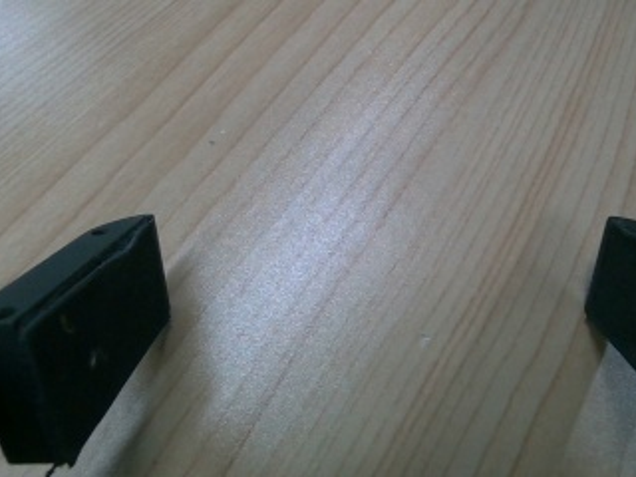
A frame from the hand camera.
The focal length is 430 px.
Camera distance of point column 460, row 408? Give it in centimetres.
8.7 cm
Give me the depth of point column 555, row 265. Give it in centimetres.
9.8 cm
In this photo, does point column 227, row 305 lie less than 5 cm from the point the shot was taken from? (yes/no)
No
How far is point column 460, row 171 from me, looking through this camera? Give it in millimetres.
109 mm
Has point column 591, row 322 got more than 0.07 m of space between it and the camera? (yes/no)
Yes
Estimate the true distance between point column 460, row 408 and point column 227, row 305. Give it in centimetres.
5.5 cm
